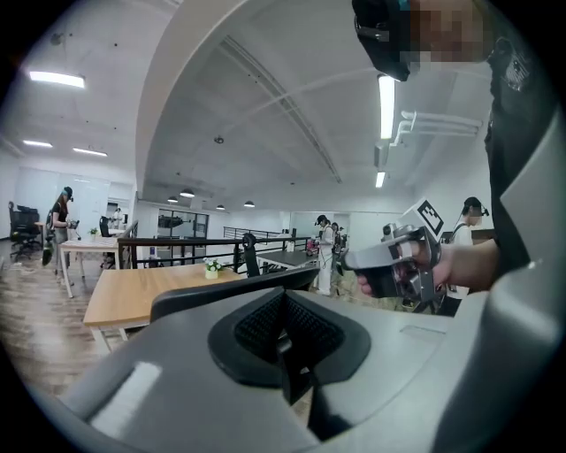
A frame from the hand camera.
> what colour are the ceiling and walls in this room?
They're white.
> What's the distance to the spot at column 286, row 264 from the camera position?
About 6.4 ft.
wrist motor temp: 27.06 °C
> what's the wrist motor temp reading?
27.06 °C
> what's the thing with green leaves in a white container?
a small potted plant
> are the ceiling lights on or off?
on
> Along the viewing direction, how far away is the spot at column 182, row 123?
Maybe 7.4 ft.
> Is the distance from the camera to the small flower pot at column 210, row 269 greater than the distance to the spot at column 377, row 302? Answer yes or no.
No.
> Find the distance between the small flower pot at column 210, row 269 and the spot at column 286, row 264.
3.8 ft
